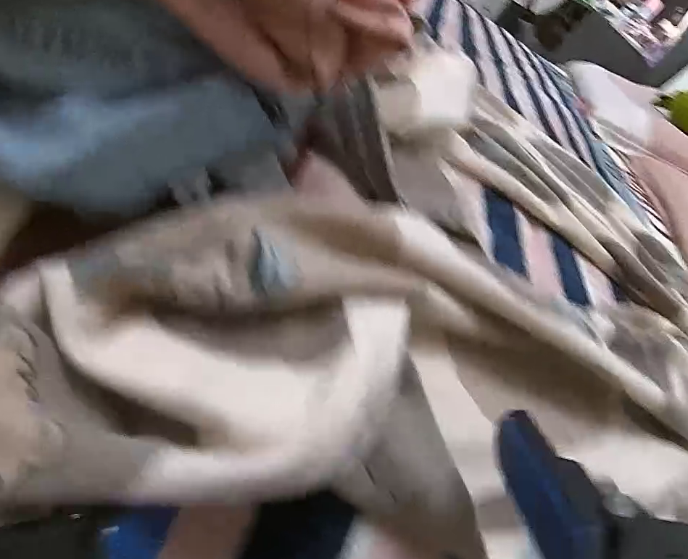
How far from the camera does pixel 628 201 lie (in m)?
0.553

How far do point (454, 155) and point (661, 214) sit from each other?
2.079ft

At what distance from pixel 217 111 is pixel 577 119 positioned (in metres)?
0.846

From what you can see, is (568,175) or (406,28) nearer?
(406,28)

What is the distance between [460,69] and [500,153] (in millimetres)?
87

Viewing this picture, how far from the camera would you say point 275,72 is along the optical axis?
0.380 feet

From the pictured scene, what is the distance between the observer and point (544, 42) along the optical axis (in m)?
1.821

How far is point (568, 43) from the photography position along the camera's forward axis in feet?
4.105

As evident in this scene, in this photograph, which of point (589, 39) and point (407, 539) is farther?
point (589, 39)

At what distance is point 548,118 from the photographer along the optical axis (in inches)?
22.95

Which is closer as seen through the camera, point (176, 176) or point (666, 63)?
point (176, 176)

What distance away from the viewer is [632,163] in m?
0.756

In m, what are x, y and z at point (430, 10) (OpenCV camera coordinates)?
(0.154, -0.488, 0.689)

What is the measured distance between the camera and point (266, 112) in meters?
0.131

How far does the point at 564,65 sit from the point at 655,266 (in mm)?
1214

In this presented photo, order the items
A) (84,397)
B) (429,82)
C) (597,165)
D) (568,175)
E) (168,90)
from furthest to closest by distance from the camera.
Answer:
(597,165), (568,175), (429,82), (168,90), (84,397)

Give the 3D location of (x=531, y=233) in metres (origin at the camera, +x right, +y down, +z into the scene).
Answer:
(0.118, -0.030, 0.263)

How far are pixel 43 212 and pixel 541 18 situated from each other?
6.990ft

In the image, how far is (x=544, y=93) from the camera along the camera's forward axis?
29.26 inches

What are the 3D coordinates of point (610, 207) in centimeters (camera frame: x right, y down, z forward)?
(28.5, -7.9, 41.3)

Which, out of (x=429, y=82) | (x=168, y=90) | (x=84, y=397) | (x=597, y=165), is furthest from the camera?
(x=597, y=165)

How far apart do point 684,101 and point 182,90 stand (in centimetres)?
120.6

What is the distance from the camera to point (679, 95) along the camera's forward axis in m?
0.826
